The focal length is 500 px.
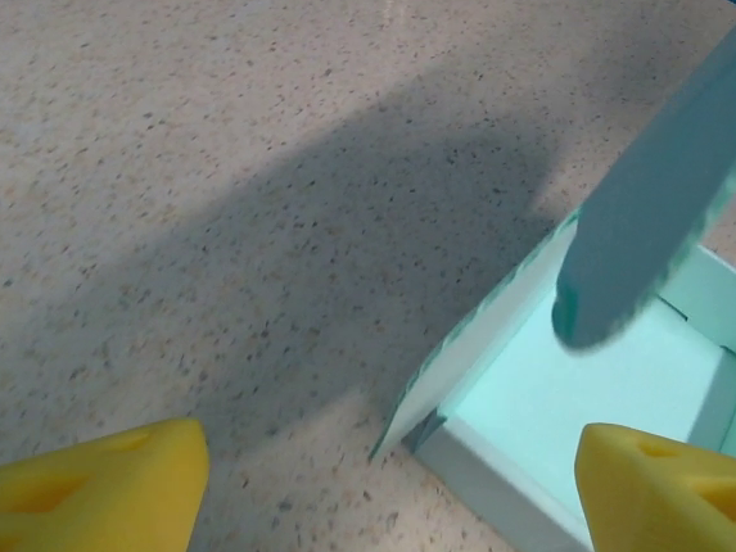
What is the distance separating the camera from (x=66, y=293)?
20.7 cm

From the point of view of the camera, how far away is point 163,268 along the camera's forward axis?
220 millimetres

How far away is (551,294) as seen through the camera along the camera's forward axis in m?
0.24

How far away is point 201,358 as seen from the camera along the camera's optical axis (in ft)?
0.66

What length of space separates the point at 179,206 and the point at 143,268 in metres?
0.04

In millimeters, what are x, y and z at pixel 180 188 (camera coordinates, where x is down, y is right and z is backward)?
(-43, -91, -244)

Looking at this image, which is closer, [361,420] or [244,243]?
[361,420]

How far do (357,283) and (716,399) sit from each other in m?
0.17

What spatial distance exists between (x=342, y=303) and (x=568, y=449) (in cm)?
11.2

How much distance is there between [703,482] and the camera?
68mm

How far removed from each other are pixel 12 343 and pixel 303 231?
0.12 m

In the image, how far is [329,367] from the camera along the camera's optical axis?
20.7 cm

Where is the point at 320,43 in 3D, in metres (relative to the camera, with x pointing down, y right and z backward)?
(-0.152, -0.031, -0.322)

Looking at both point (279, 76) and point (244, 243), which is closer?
point (244, 243)

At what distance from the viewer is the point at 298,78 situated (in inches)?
11.78

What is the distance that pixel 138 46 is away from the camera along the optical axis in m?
0.29

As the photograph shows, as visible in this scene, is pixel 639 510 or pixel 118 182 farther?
pixel 118 182

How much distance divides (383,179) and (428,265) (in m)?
0.06

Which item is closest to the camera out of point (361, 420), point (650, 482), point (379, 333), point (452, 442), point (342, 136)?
point (650, 482)

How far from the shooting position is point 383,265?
0.24m

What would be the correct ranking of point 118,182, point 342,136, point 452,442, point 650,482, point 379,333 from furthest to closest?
point 342,136, point 118,182, point 379,333, point 452,442, point 650,482

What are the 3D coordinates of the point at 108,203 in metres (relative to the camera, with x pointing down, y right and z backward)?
(-0.034, -0.120, -0.233)

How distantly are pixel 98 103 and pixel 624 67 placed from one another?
14.01 inches
